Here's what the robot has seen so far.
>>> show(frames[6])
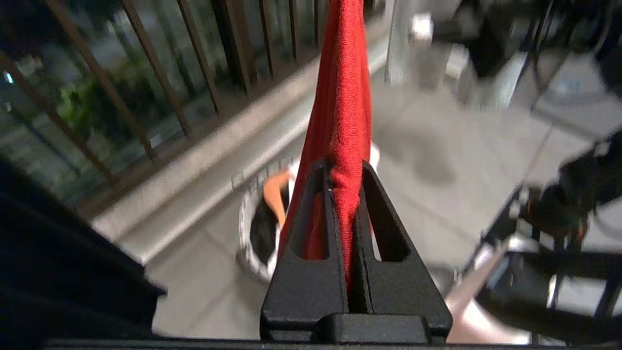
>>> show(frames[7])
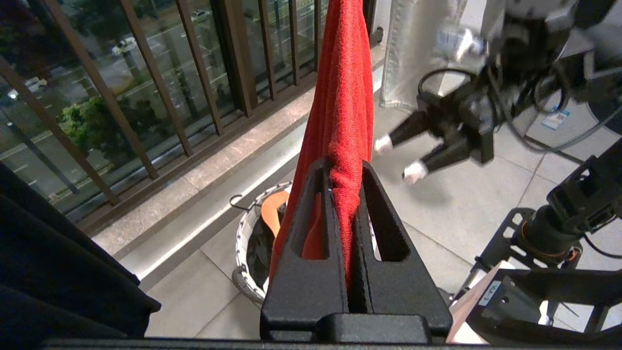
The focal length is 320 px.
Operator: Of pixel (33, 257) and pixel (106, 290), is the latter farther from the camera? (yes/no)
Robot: Yes
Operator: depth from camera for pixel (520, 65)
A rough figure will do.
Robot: 33 cm
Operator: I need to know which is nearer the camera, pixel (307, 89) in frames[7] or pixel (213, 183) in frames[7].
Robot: Pixel (213, 183) in frames[7]
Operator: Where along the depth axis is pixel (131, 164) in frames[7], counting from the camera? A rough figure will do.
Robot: 94 cm
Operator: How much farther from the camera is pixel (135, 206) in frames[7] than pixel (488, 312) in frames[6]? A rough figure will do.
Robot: 63 cm
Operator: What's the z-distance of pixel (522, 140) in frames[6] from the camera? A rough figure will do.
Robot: 140 cm
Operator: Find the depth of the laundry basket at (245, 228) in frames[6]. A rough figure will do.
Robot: 84 cm
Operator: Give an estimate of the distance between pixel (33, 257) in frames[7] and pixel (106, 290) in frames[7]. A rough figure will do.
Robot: 12 cm
